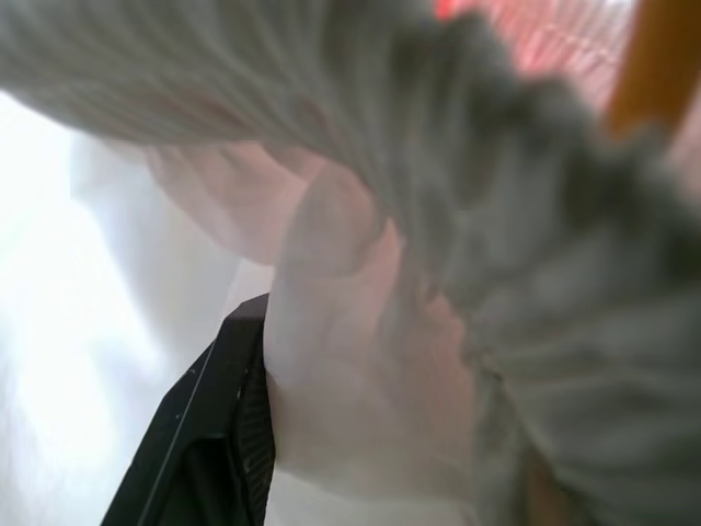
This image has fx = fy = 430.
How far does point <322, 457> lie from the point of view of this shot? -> Point <322, 457> sits 3.0 in from the camera.
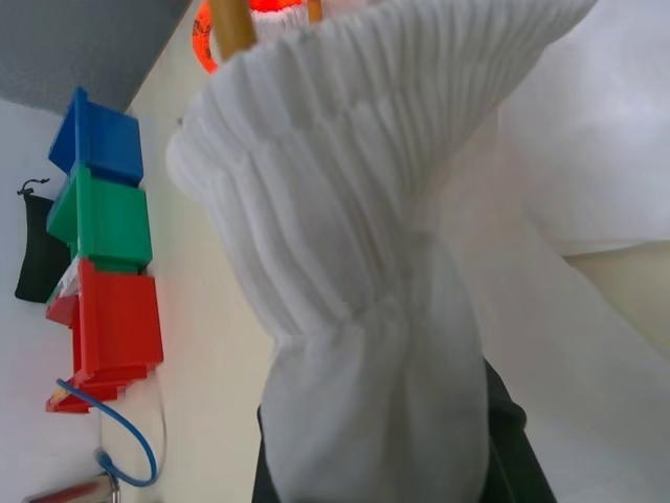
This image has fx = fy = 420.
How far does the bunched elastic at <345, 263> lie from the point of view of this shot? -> The bunched elastic at <345, 263> sits 2.3 in from the camera.
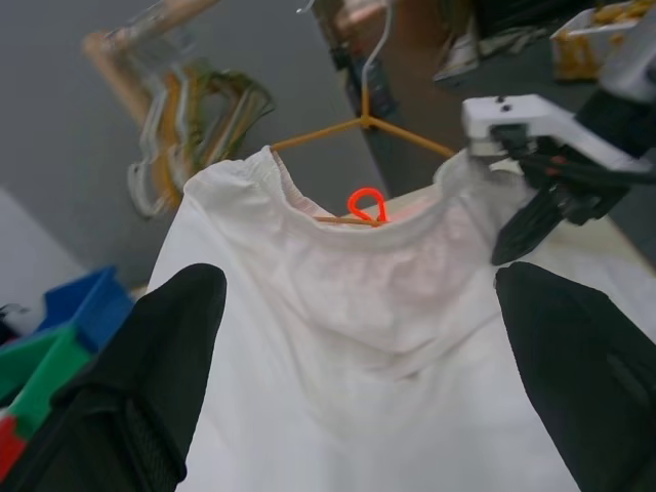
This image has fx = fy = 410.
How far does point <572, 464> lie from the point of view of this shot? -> Point <572, 464> sits 2.9 in from the camera.
